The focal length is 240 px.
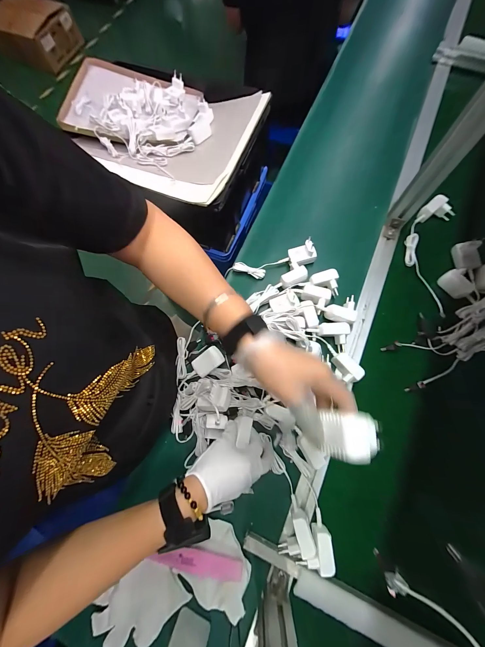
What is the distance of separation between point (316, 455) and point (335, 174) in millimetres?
771

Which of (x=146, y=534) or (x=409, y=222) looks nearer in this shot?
(x=146, y=534)

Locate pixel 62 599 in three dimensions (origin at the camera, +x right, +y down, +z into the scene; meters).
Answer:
(-0.191, 0.292, 0.256)

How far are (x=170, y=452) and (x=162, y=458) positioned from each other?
0.016 meters

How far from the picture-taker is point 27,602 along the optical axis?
244 millimetres

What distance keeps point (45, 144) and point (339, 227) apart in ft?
2.460

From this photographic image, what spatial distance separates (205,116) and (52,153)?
710mm

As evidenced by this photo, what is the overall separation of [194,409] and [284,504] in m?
0.242

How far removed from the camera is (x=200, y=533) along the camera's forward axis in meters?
0.331

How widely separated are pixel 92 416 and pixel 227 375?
0.933ft

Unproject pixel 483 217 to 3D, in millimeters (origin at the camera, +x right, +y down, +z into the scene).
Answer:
(658, -289, 660)

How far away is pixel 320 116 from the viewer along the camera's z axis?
74.3 centimetres

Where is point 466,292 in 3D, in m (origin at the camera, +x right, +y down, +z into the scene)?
(0.472, -0.064, 0.509)

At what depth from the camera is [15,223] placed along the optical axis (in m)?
0.161

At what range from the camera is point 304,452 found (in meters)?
0.440

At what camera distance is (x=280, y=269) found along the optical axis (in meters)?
0.583

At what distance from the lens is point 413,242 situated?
22.41 inches

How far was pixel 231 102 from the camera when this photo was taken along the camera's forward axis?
2.483 feet

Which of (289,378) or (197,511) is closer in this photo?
(289,378)

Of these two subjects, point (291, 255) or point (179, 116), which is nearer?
point (291, 255)

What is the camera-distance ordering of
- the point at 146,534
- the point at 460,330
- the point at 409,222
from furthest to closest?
the point at 409,222 > the point at 460,330 > the point at 146,534

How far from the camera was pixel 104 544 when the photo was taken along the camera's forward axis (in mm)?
285

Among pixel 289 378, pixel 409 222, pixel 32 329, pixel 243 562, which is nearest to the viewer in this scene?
pixel 32 329
